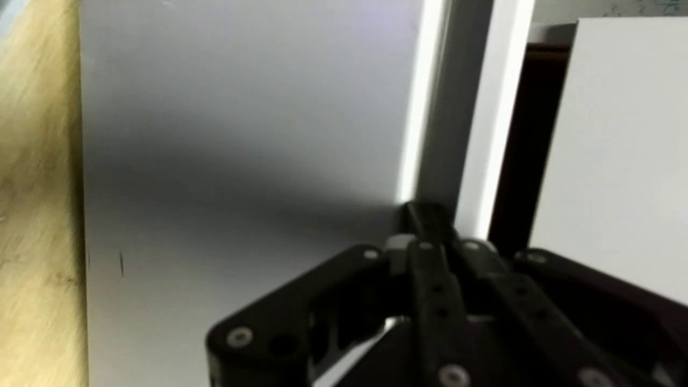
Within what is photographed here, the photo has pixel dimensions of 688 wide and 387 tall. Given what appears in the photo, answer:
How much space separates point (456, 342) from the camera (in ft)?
0.252

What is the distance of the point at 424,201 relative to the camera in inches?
6.64

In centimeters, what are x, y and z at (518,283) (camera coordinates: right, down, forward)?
(4.4, 2.2, 10.0)

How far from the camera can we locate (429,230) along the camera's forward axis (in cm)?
14.0

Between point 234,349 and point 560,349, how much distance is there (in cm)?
6.5

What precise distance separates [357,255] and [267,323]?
37mm

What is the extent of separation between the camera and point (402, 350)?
0.085 metres

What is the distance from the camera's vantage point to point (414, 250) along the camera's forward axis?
0.124m

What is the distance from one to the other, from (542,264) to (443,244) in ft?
0.100

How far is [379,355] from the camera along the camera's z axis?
0.085 m

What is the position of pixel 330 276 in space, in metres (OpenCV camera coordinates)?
(-0.004, 0.022, 0.109)

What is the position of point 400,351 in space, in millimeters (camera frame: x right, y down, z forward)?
(12, 34, 85)

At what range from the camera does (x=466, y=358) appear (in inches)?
2.88

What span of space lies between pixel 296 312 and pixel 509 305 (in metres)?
0.050

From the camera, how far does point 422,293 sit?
9.5 centimetres

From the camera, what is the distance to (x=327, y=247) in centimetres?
17.6
